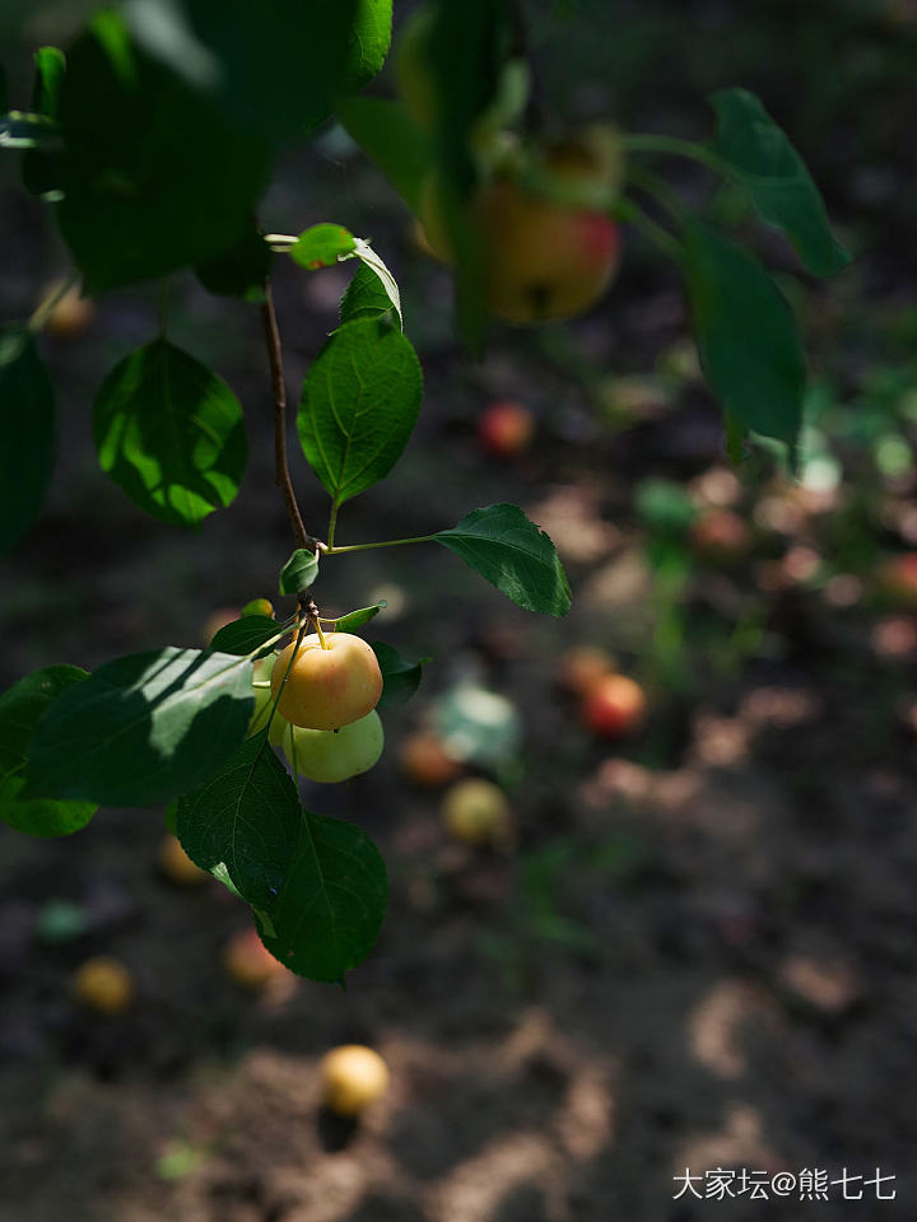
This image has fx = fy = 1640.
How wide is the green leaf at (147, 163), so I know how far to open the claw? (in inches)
1.7 inches
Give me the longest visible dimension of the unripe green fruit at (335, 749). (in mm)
30 millimeters
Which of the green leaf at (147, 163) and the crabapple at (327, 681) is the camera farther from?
the crabapple
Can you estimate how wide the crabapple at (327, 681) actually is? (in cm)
3.1 centimeters
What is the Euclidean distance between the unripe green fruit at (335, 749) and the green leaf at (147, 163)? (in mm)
207 millimeters
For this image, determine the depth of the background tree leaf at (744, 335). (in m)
0.340 meters
